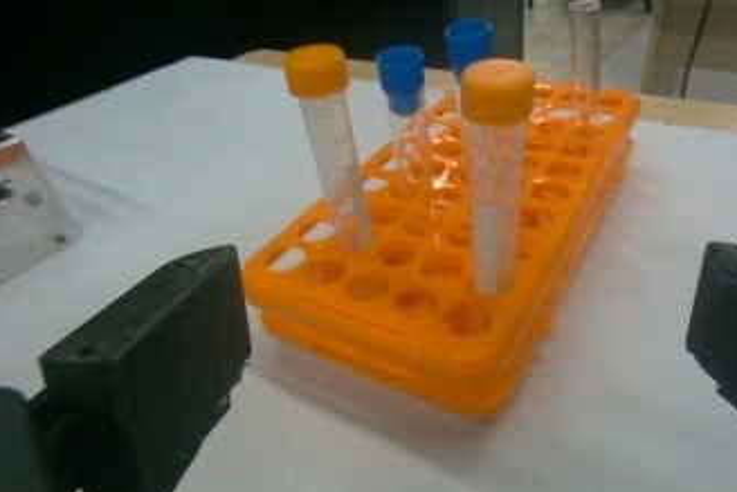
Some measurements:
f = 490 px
- depth to the blue cap at (398, 59): 17.1 centimetres
- the blue cap at (398, 59)_width: 1.5 centimetres
- length of the blue cap at (398, 59): 2.3 centimetres
- measured depth of the orange rack: 18.7 centimetres
